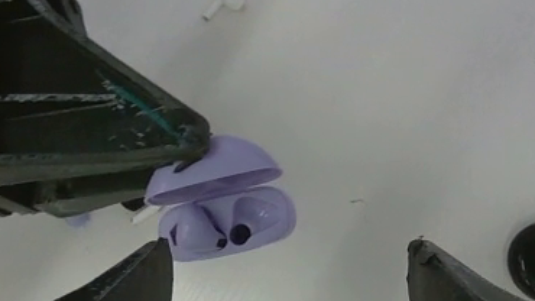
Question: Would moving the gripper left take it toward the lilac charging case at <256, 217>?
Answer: yes

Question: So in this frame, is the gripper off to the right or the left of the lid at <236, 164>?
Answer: right

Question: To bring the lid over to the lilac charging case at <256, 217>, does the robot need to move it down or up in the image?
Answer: down

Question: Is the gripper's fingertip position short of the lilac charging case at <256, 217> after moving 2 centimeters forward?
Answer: yes

